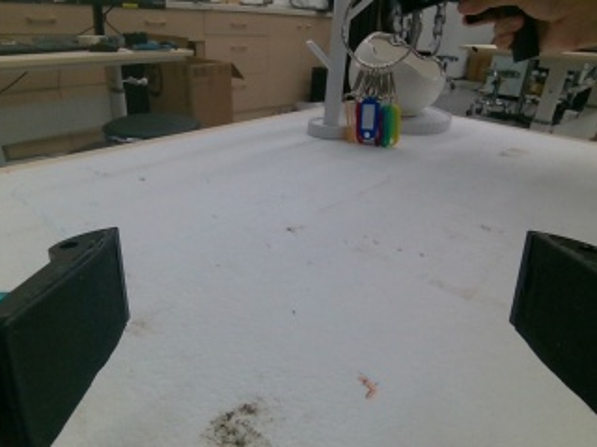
The estimated distance from the spot at pixel (51, 34) to the tags at (374, 118) is 2208 mm.
From the viewpoint of this photo, the tags at (374, 118) is 482 mm away.
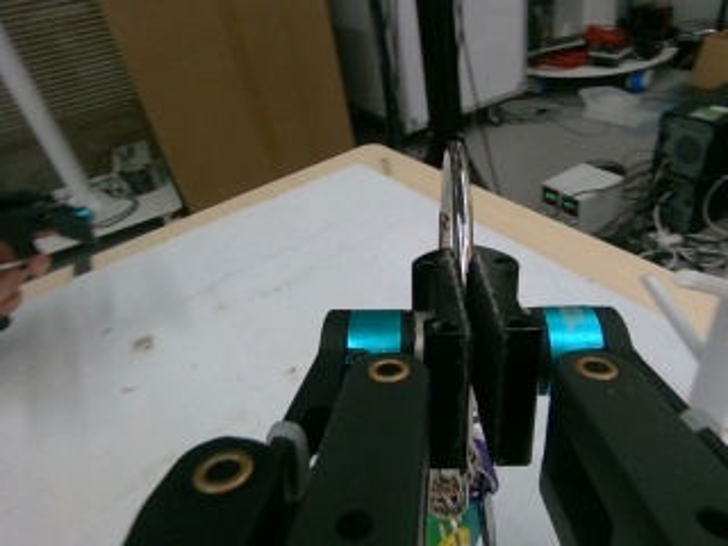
The estimated distance from the spot at pixel (494, 412) to the spot at pixel (230, 196) is 2030 mm.
From the viewpoint of this photo, the spot at pixel (494, 412) is 82 mm away.
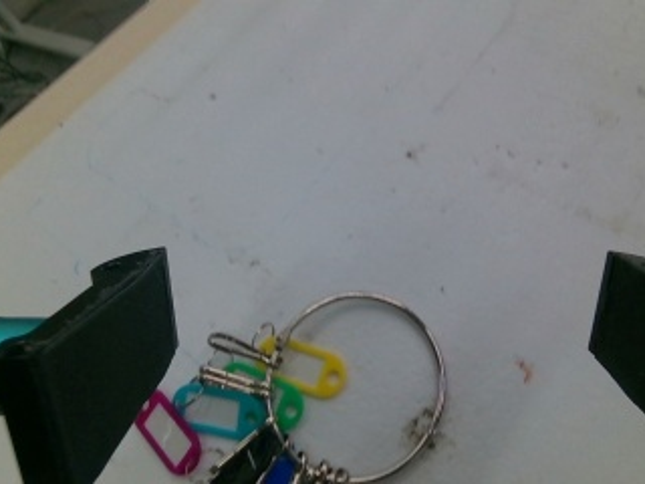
The estimated distance from the spot at pixel (117, 188) to the spot at pixel (190, 144) is 58 mm.
From the viewpoint of this photo, the spot at pixel (190, 144) is 310 mm away.
